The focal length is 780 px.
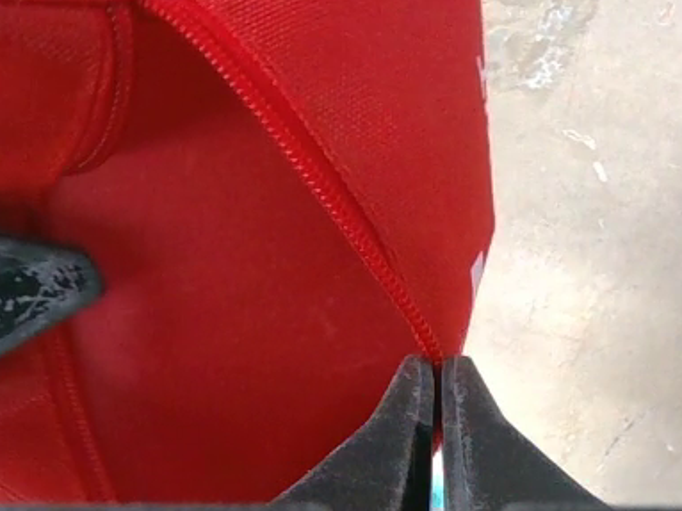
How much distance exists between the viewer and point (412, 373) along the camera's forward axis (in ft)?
0.427

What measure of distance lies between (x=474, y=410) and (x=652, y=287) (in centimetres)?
22.9

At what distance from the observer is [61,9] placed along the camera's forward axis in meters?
0.135

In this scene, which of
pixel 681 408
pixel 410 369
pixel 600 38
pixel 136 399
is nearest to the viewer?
pixel 410 369

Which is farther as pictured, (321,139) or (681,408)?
(681,408)

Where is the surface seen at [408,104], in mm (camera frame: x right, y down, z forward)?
(13, -29, 152)

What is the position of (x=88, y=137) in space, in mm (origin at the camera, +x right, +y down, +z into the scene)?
(-49, -23, 163)

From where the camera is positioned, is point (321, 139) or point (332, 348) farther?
point (332, 348)

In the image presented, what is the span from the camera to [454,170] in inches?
6.18

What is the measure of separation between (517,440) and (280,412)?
78mm

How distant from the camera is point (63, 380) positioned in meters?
0.189

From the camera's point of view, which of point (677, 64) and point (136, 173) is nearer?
point (136, 173)

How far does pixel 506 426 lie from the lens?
103mm

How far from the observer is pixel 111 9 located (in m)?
0.137

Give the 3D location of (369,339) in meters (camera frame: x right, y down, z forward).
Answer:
(0.006, 0.017, 0.157)

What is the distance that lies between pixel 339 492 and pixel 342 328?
77 millimetres

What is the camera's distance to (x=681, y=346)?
0.975ft

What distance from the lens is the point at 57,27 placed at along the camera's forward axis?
138 millimetres

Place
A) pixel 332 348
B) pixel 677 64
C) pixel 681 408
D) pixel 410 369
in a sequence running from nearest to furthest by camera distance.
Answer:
pixel 410 369 < pixel 332 348 < pixel 681 408 < pixel 677 64

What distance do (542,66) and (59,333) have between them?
0.253 m

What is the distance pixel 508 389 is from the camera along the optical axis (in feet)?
1.122

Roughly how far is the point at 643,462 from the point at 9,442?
0.762ft

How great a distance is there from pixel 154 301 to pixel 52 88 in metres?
0.053
